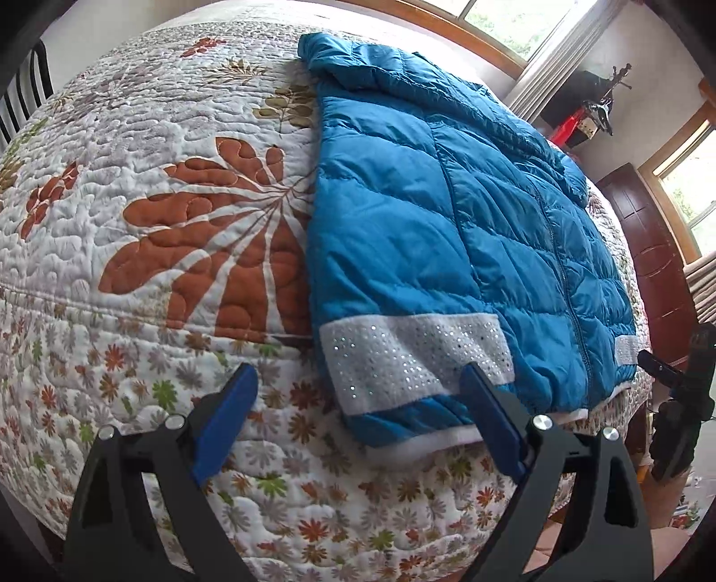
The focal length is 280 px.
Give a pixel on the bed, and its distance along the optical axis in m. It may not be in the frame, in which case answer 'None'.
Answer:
<134, 202>, 0.111 meters
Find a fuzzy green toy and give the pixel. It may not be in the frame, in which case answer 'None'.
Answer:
None
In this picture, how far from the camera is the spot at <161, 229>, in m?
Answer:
About 0.112 meters
